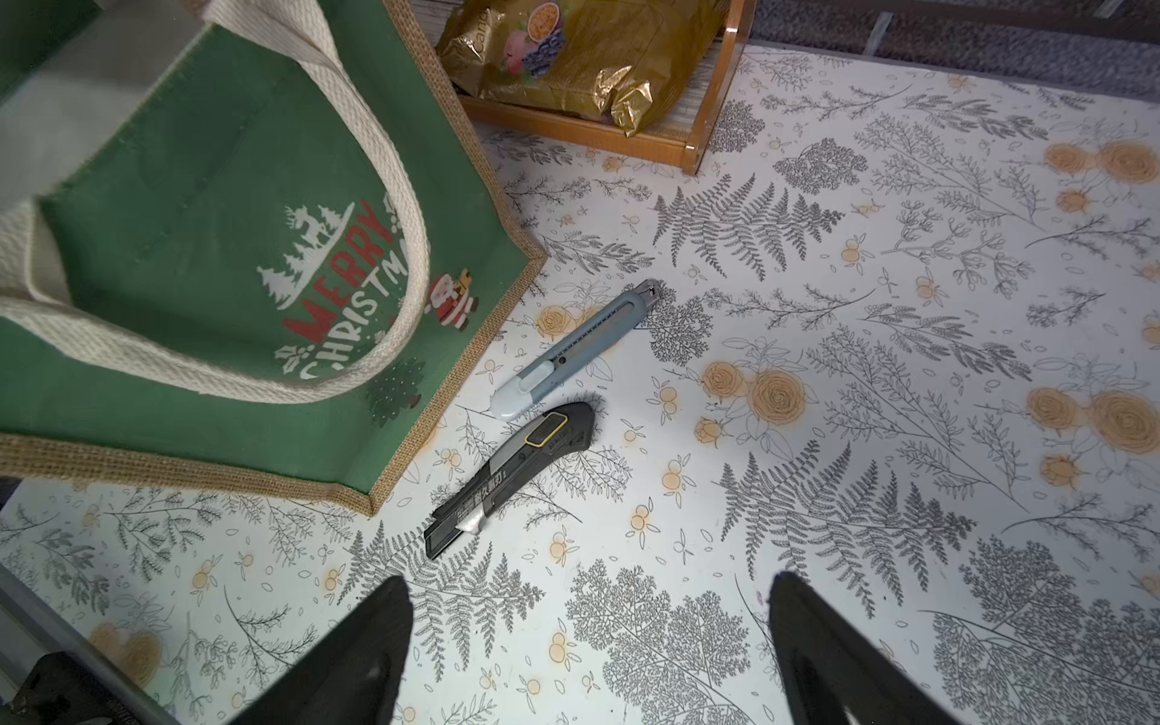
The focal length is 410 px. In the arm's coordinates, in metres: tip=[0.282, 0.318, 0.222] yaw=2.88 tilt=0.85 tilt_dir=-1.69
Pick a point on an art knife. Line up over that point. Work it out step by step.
Art knife: pixel (626, 310)
Spot straight below the gripper: (635, 557)
Gap right in the picture: about 0.001 m
Gap up in the picture: about 0.179 m
Picture right, in the arm's axes = (cos(yaw), sin(yaw)) = (cos(2.88), sin(2.88)) = (-0.966, 0.259)
Picture up, in the arm's axes = (-sin(yaw), cos(yaw)) = (-0.259, -0.966)
Move = gap right * picture right + gap up * picture up = 0.001 * (-0.966, 0.259) + 0.179 * (-0.259, -0.966) = (-0.047, -0.173) m
Goal = tip + move = (0.282, 0.318) + (-0.047, -0.173) = (0.235, 0.145) m
Distance to move = sqrt((-0.047)^2 + (-0.173)^2) = 0.179 m
Lined up before the move (within 0.02 m)? 0.179 >= 0.02, so no
